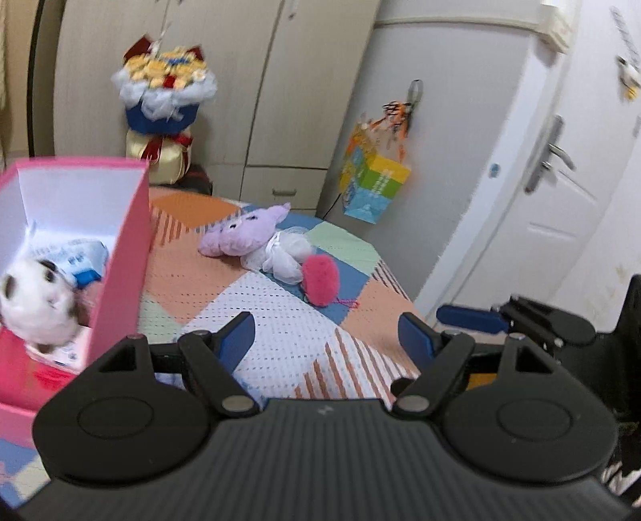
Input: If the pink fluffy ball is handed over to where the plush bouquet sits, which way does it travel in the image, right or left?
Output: left
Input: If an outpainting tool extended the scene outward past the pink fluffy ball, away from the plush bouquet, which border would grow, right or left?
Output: right
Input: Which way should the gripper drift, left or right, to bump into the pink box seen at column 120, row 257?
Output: left
